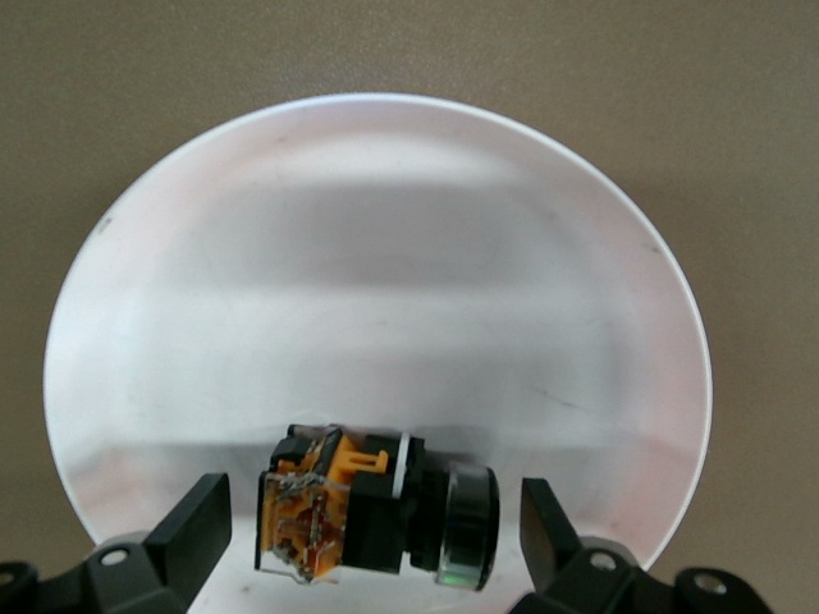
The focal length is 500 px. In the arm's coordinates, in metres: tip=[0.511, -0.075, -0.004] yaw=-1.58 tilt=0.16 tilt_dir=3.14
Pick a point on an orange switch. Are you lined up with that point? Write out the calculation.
Orange switch: pixel (370, 505)
Spot straight below the gripper: (379, 489)
Offset right in the image ≈ -0.001 m
Offset up in the image ≈ 0.014 m (measured parallel to the ground, though from here the point appears below the landing spot)
Image right, in the arm's axes = (cos(yaw), sin(yaw)) = (cos(-1.58), sin(-1.58)) = (-0.009, -1.000)
Image up, in the arm's axes = (-sin(yaw), cos(yaw)) = (1.000, -0.009)
Move = offset right * image right + offset up * image up = -0.001 * (-0.009, -1.000) + 0.014 * (1.000, -0.009) = (0.014, 0.001) m
New position = tip + move = (0.511, -0.075) + (0.014, 0.001) = (0.525, -0.074) m
Length of the move = sqrt(0.014^2 + 0.001^2) = 0.014 m
Lined up (within 0.02 m)? 0.014 < 0.02, so yes
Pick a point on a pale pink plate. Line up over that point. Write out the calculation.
Pale pink plate: pixel (383, 256)
Spot straight below the gripper: (379, 489)
Offset right in the image ≈ 0.003 m
Offset up in the image ≈ 0.078 m
Image right, in the arm's axes = (cos(yaw), sin(yaw)) = (cos(-1.58), sin(-1.58)) = (-0.009, -1.000)
Image up, in the arm's axes = (-sin(yaw), cos(yaw)) = (1.000, -0.009)
Move = offset right * image right + offset up * image up = 0.003 * (-0.009, -1.000) + 0.078 * (1.000, -0.009) = (0.078, -0.004) m
New position = tip + move = (0.511, -0.075) + (0.078, -0.004) = (0.589, -0.079) m
Length of the move = sqrt(0.078^2 + (-0.004)^2) = 0.078 m
Lined up before the move (within 0.02 m)? 0.078 >= 0.02, so no
